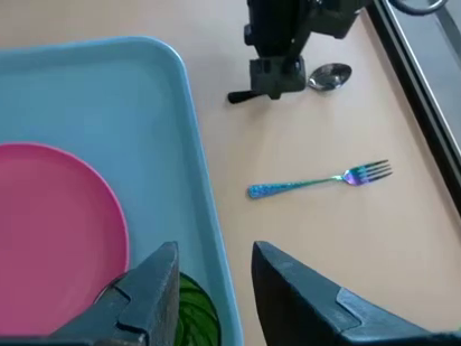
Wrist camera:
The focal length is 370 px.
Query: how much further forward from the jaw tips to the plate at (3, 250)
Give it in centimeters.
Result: 25.3 centimeters
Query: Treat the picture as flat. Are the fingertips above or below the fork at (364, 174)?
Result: below
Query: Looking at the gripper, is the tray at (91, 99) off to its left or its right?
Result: left
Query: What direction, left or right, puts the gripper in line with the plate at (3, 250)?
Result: left
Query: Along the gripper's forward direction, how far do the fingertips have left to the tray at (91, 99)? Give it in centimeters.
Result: 39.0 centimeters
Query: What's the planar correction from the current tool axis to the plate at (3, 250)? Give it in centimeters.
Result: left 21.1 centimeters and down 13.2 centimeters
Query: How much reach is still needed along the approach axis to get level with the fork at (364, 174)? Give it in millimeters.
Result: 350 millimeters
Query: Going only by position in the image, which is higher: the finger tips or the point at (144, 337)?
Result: the finger tips
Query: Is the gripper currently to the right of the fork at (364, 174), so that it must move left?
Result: no
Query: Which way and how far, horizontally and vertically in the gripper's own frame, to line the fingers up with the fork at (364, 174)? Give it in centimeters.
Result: right 21.3 centimeters and down 7.4 centimeters
